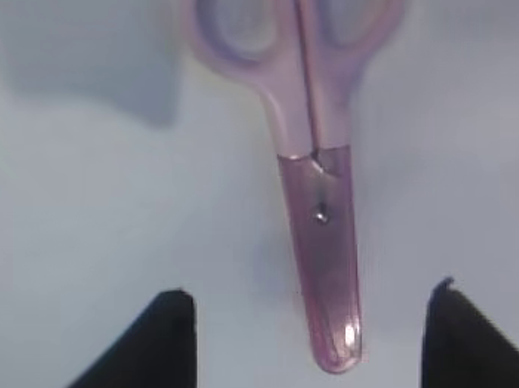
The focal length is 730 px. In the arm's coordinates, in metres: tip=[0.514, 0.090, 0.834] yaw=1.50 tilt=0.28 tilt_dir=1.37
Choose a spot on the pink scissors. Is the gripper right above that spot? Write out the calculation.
Pink scissors: at (306, 114)
Going straight down, the gripper lands at: (235, 172)
Error right in the image ≈ 0.017 m
Error up in the image ≈ 0.014 m
Image right, in the arm's axes = (cos(yaw), sin(yaw)) = (cos(1.50), sin(1.50)) = (0.071, 0.997)
Image up, in the arm's axes = (-sin(yaw), cos(yaw)) = (-0.997, 0.071)
Move = error right × image right + error up × image up = 0.017 × (0.071, 0.997) + 0.014 × (-0.997, 0.071) = (-0.013, 0.018) m
Target = tip + move = (0.514, 0.090) + (-0.013, 0.018) = (0.501, 0.108) m
Distance to move = √((-0.013)² + 0.018²) = 0.022 m
Lined up (within 0.02 m)? 0.022 ≥ 0.02, so no
